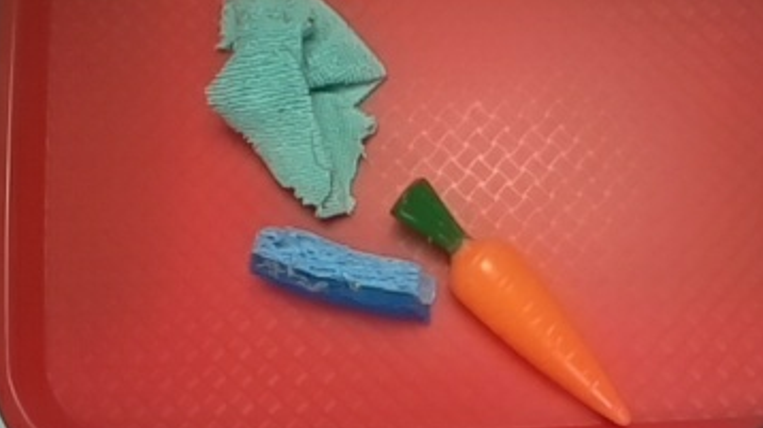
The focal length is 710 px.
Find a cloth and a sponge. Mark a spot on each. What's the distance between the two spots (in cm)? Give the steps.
Cloth: pixel (293, 88), depth ≈ 27.8 cm
Sponge: pixel (339, 275), depth ≈ 27.1 cm
Offset in the image plane ≈ 7.7 cm
Depth offset = 27.8 - 27.1 = 0.7 cm
Straight-line distance = √(offset in the image plane² + depth offset²) = √(7.7² + 0.7²) = 7.7 cm
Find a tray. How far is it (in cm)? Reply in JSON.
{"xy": [751, 184], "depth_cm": 29.2}
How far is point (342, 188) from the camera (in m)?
0.284
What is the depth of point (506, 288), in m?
0.273
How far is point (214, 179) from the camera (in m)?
0.290
